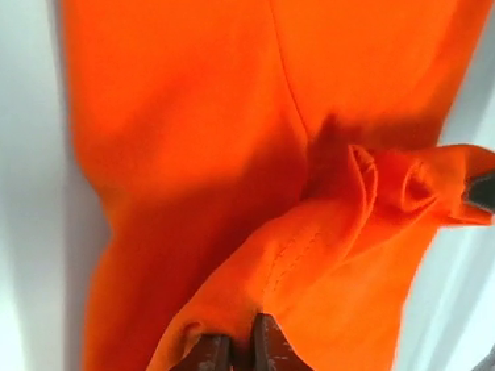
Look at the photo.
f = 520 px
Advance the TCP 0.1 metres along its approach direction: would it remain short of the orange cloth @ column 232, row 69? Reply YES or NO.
NO
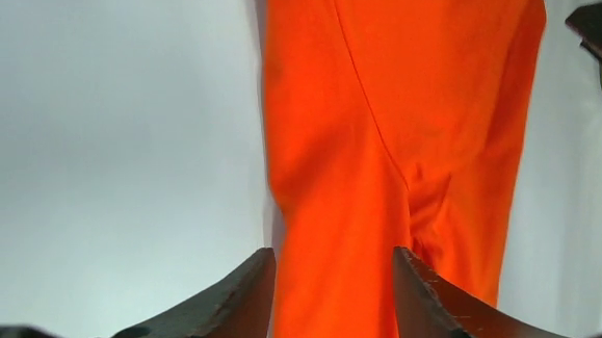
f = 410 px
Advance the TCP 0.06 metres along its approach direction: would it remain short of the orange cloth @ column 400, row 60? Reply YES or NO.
YES
